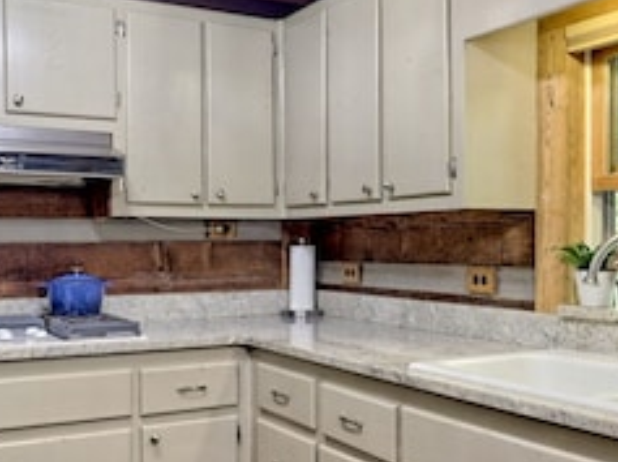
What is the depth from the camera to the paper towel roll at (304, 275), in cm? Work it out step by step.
Edges: (301, 242), (302, 319)
Physical size across the view: about 33.0 cm
Size in pixels = sqrt((302 - 301)^2 + (319 - 242)^2) = 77 px
Focal length: about 800 px
Depth = focal length * physical size / size in pixels = 800 * 33.0 / 77 = 342.9 cm
